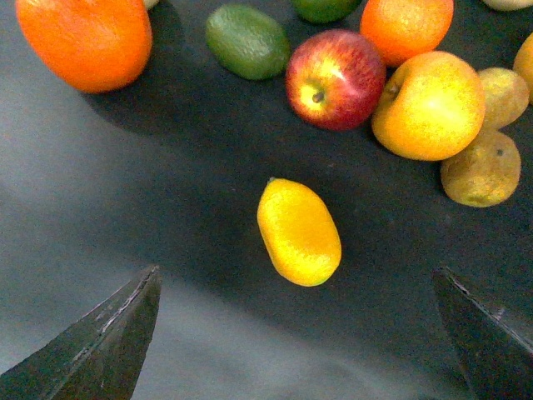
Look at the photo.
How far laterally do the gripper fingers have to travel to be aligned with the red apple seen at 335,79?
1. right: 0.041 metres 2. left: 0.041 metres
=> 1
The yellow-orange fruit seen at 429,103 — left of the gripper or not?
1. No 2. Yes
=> 1
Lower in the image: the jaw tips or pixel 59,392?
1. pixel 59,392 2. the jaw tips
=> 1
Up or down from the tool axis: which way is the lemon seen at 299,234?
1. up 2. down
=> 2
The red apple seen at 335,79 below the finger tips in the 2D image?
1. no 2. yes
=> 1
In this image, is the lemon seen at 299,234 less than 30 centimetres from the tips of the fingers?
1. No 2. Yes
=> 2
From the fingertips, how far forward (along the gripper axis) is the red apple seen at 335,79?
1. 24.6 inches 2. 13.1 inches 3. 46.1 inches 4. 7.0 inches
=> 4
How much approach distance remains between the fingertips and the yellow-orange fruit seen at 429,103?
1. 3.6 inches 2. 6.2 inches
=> 2
